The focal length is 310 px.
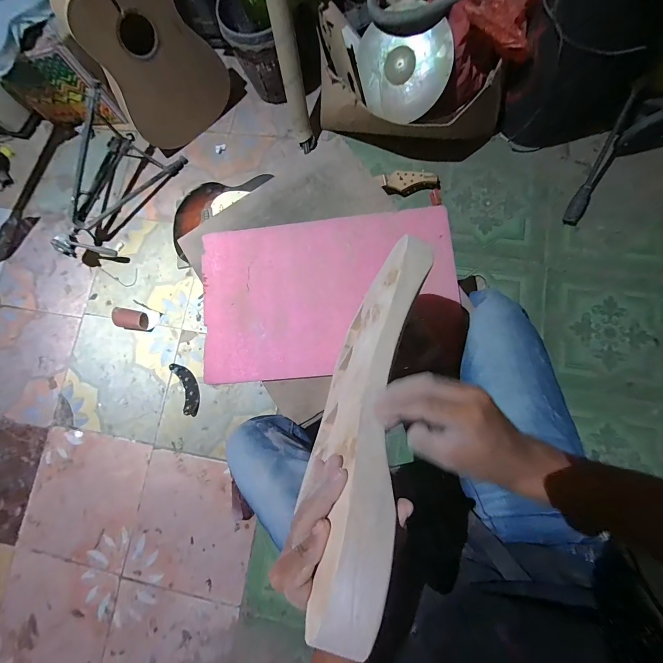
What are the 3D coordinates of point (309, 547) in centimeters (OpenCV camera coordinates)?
(-1.5, 15.2, 22.1)

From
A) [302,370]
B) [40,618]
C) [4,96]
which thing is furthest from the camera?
[4,96]

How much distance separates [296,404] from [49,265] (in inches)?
47.19

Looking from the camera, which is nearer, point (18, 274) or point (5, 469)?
point (5, 469)

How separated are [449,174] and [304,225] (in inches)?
28.39

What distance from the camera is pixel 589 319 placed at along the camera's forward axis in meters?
0.983

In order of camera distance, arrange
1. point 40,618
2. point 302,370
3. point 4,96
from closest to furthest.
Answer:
1. point 302,370
2. point 40,618
3. point 4,96

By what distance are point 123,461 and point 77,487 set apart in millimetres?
165

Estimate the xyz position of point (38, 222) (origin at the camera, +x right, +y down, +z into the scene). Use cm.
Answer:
(-114.1, -42.6, 122.5)

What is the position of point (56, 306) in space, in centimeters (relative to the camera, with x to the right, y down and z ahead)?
(-102.1, -9.5, 116.9)

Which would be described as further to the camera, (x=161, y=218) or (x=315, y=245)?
(x=161, y=218)

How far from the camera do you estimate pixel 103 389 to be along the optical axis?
1.115 metres

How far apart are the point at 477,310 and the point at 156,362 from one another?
103.9 centimetres

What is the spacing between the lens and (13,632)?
1.008m

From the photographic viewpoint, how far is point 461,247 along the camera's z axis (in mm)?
1094

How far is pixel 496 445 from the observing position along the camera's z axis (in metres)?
0.265

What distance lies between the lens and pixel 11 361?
1.153 metres

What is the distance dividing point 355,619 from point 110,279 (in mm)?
1335

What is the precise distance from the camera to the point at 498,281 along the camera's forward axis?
41.51 inches

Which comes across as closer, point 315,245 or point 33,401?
point 315,245

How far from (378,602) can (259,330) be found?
535mm

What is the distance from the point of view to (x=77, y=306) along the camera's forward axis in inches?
45.78

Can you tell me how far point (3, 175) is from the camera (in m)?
1.241
